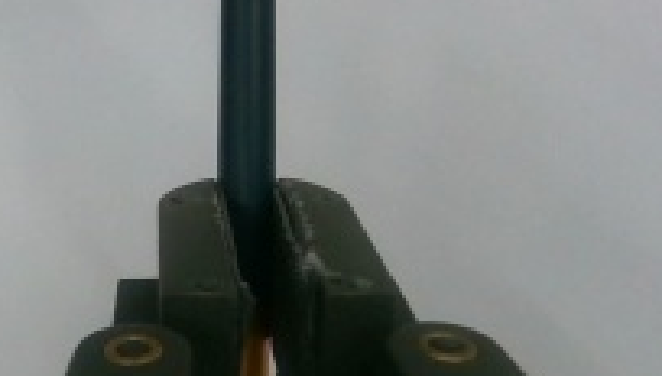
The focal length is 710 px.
Depth ordering question: the spot at [595, 17] in front of the dark handle at [251, 69] relative to the camera? no
Going by depth from the camera, is the spot at [183, 251] the nearer one relative to the spot at [485, 312]? yes
What's the distance to the spot at [511, 319] from the camera position? (in centimeters) approx. 17.4cm
Which sits further from the lens, the spot at [89, 364] or the spot at [637, 270]? the spot at [637, 270]
Estimate how far the dark handle at [251, 69] lies from the spot at [595, 17] in the physical scene. (in centimeters) approx. 14.0cm
What's the camera's distance to the spot at [462, 189]? (in centimeters) approx. 18.6cm
Find the real distance, not the image one, between the spot at [485, 312] and the spot at [183, 251]. (in centimeters) approx. 10.4cm
